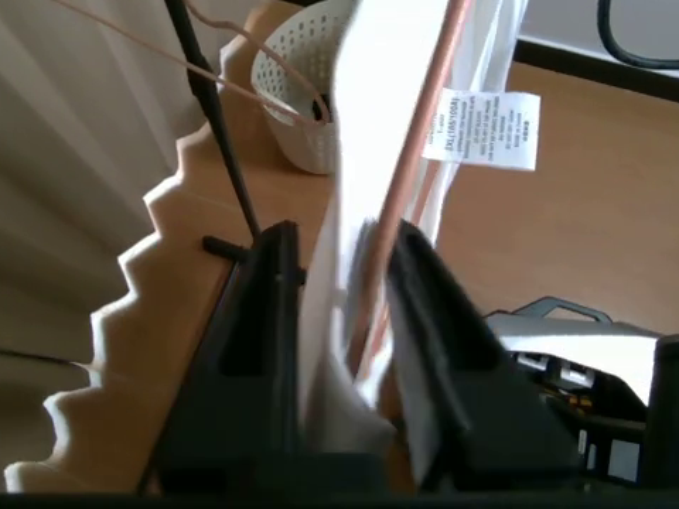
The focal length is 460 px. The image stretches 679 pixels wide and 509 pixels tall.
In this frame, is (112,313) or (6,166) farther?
(112,313)

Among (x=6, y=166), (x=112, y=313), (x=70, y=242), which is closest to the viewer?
(x=6, y=166)

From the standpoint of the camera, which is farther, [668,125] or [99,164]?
[668,125]

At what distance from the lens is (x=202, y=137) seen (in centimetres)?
140.4

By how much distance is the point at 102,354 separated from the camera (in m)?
1.195

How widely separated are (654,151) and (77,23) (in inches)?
60.22

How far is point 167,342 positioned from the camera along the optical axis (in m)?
1.209

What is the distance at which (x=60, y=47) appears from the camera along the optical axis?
71.3 cm

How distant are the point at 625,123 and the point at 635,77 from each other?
13.8 cm

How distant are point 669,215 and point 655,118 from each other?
328mm

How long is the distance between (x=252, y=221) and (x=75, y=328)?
1.748 ft

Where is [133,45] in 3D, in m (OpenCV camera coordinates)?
(-0.425, -0.431, 0.912)

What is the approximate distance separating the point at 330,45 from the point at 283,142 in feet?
1.032

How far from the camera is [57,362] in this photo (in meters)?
1.031

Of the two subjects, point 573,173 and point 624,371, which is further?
point 573,173

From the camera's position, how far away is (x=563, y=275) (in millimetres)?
1297

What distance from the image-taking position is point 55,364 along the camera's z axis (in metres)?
1.026

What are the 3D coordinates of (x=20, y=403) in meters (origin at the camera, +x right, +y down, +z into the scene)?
(-0.702, 0.329, 0.948)

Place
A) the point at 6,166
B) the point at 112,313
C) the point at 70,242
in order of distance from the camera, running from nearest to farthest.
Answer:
the point at 6,166
the point at 70,242
the point at 112,313

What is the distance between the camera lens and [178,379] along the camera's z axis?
1.174 meters

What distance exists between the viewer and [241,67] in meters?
1.426

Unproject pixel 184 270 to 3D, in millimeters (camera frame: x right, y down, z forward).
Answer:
(-443, 47, 1277)

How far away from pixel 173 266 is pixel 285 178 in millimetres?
420
